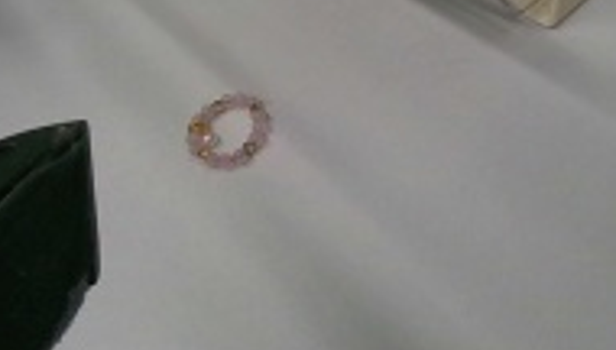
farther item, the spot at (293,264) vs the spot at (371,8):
The spot at (371,8).
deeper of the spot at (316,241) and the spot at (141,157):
The spot at (141,157).
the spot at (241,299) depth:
7.4 inches.
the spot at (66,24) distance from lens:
11.1 inches.
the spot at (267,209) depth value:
8.0 inches.
